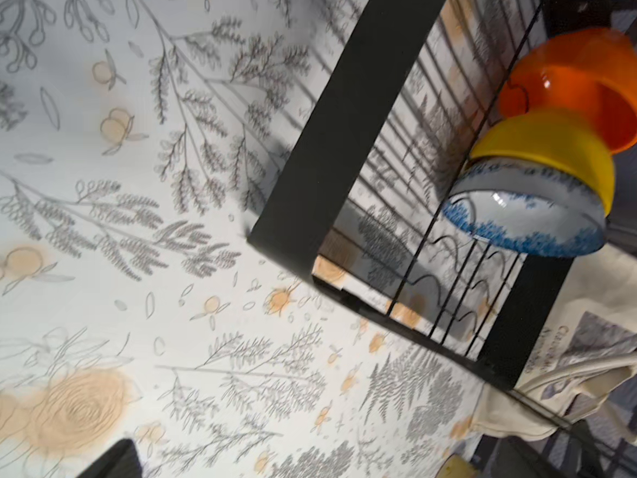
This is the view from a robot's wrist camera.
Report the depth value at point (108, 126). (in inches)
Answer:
5.9 inches.
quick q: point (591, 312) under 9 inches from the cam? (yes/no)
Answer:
No.
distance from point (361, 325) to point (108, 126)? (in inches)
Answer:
9.3 inches.
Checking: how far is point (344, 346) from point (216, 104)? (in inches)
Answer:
8.3 inches.
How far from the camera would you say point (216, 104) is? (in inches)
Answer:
6.9 inches.
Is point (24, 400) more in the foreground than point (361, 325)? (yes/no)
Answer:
Yes.
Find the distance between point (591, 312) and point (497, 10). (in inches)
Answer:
16.7 inches.
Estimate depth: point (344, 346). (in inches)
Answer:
12.2 inches.
